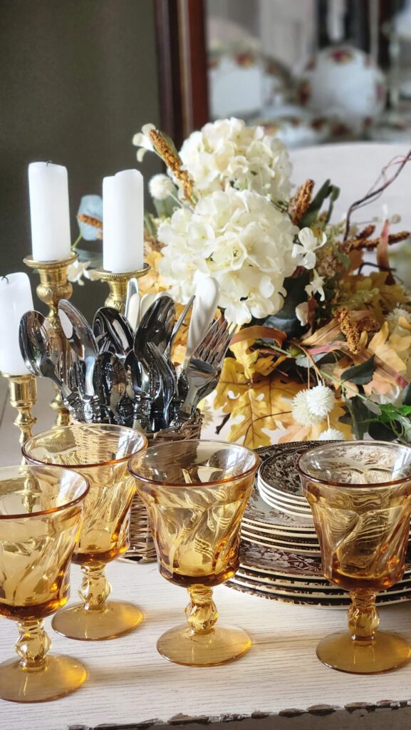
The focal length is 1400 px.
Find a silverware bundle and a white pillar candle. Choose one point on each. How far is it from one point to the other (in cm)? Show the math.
Silverware bundle: at (125, 362), depth ≈ 108.1 cm
White pillar candle: at (123, 222), depth ≈ 120.9 cm
Offset across the image ≈ 12.2 cm
Depth offset = 120.9 − 108.1 = 12.8 cm
Total distance = √(offset across the image² + depth offset²) = √(12.2² + 12.8²) = 17.7 cm
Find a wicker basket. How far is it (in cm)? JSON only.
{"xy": [139, 509], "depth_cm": 108.6}
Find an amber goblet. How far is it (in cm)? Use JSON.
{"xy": [197, 537], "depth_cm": 96.0}
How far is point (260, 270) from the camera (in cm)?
123.4
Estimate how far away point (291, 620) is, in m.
1.030
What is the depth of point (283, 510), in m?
1.083
